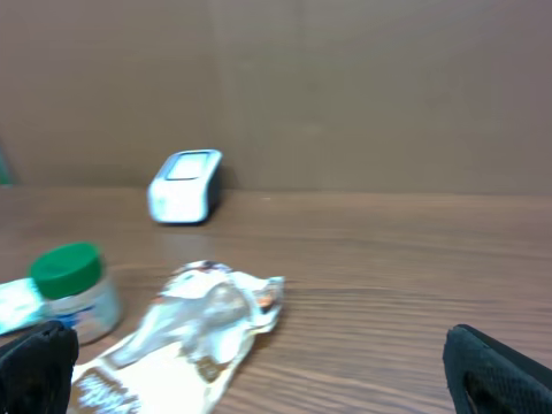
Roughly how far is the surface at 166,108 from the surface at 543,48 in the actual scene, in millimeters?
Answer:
575 millimeters
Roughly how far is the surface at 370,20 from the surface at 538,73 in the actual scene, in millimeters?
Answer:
223 millimeters
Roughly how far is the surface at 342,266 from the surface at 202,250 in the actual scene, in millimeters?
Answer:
192 millimeters
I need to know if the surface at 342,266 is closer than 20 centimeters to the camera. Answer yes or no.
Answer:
no
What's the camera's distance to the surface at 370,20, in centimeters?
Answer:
51.1 centimeters
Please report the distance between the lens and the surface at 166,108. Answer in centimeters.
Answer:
68.0 centimeters
